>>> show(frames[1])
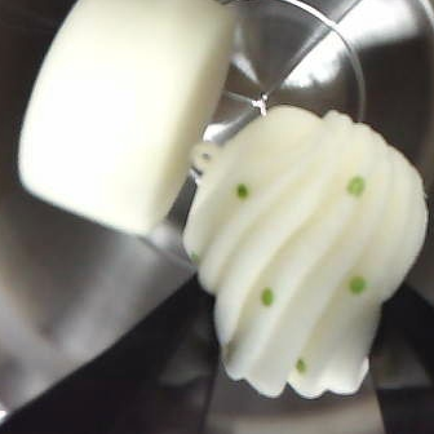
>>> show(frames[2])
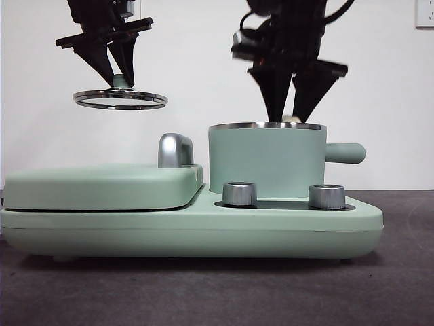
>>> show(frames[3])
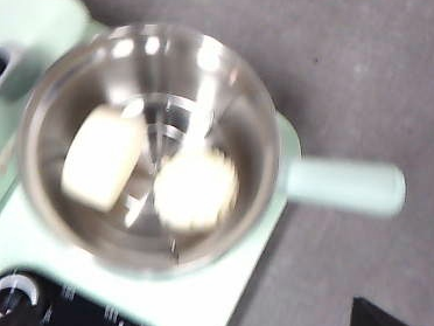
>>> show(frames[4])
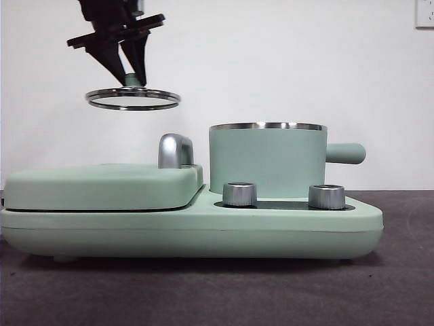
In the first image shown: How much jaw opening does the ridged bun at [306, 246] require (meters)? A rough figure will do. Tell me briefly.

The real-world width of the ridged bun at [306, 246] is close to 0.04 metres.

